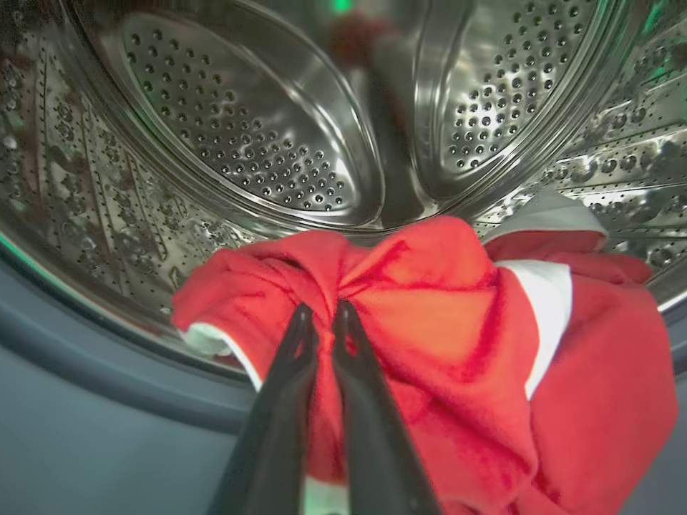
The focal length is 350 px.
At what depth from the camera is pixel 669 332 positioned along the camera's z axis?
5.56 inches

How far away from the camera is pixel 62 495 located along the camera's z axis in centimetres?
9.4

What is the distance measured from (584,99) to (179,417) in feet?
1.387

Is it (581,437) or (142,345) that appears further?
(142,345)

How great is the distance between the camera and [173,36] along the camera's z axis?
317 mm

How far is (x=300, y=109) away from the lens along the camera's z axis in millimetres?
356

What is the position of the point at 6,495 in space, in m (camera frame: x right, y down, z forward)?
(-0.089, 0.063, 0.083)

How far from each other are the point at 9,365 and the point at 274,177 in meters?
0.329

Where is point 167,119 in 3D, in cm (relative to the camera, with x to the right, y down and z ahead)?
(-18.2, -14.3, 36.3)

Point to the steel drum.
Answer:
[235,129]

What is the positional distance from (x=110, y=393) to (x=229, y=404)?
0.048 meters

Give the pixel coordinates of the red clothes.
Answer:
[451, 335]

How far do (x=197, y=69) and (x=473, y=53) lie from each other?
25.9 cm

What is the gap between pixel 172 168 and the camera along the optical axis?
0.379 meters

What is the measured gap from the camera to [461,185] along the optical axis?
414 millimetres

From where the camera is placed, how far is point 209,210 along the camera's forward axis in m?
0.397

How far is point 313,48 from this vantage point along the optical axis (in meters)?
0.324

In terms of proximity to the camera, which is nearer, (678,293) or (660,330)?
(660,330)

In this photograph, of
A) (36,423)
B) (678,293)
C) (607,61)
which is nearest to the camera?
(36,423)
